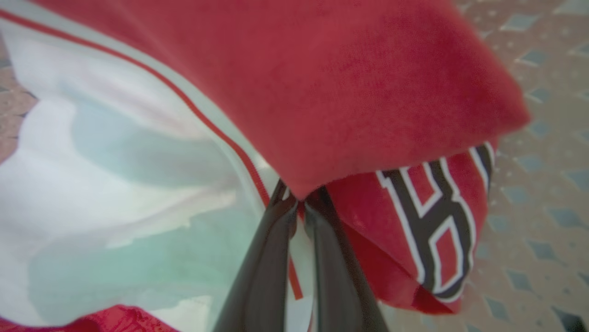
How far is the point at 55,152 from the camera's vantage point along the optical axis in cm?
10.6

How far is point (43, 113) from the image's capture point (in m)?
0.100
